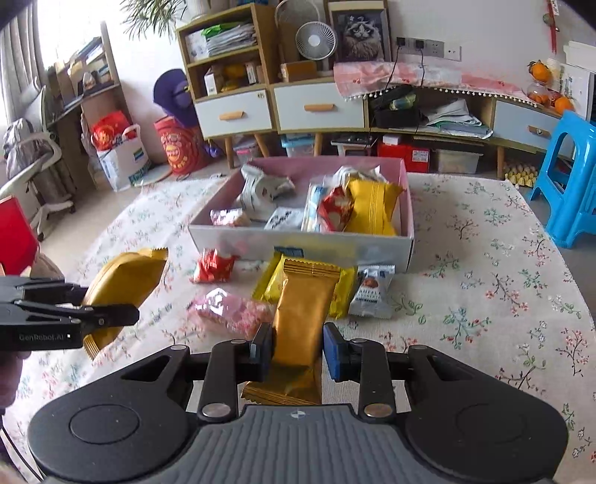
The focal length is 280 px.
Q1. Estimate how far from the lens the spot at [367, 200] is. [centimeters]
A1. 28.9cm

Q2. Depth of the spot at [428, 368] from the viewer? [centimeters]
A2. 7.2cm

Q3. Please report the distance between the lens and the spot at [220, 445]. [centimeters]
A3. 4.3cm

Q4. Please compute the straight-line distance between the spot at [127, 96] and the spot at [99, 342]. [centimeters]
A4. 195.1cm

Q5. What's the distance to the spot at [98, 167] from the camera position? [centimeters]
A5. 145.8cm

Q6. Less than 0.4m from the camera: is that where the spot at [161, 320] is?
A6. Yes

